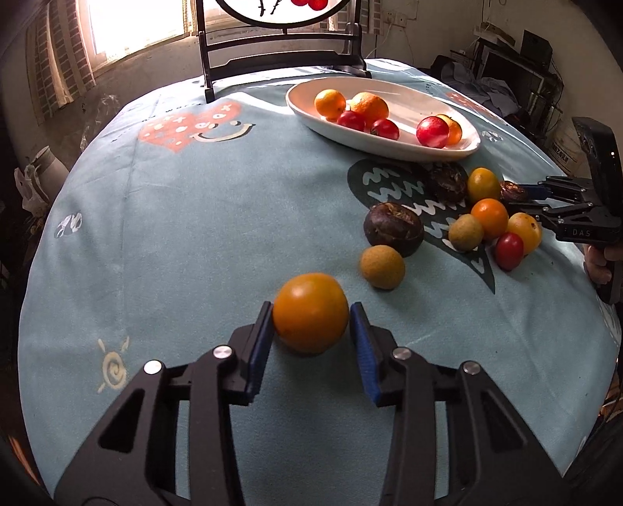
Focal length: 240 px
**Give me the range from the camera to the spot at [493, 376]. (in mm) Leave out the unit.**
102

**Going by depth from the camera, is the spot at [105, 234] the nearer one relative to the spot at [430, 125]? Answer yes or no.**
Yes.

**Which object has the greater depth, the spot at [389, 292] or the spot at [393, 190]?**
spot at [393, 190]

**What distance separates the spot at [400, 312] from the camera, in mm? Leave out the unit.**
133

